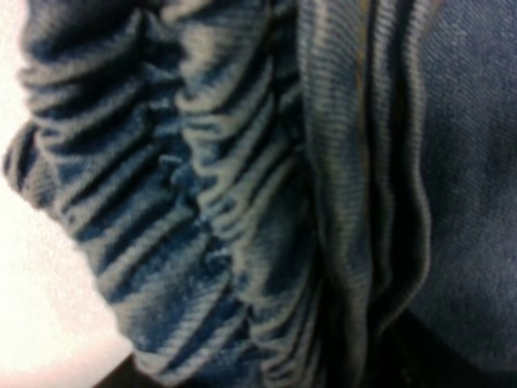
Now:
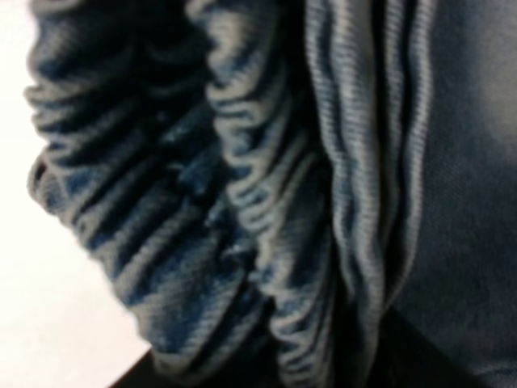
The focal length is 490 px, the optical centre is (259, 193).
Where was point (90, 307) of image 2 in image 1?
out of view
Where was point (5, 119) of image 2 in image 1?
out of view
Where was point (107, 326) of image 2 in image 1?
out of view
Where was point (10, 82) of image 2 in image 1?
out of view
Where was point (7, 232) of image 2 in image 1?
out of view
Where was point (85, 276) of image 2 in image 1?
out of view
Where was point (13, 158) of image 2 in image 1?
out of view
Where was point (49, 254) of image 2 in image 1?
out of view
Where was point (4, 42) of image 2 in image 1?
out of view
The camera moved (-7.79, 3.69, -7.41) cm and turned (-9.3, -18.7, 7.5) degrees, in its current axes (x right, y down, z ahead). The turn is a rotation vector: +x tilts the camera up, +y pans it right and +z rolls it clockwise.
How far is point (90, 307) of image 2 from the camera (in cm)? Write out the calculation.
Same point in image 1: out of view, so can't triangulate
Depth by eye ≈ 20.8 cm
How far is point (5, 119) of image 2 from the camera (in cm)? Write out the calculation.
Same point in image 1: out of view, so can't triangulate
Depth by eye ≈ 19.0 cm
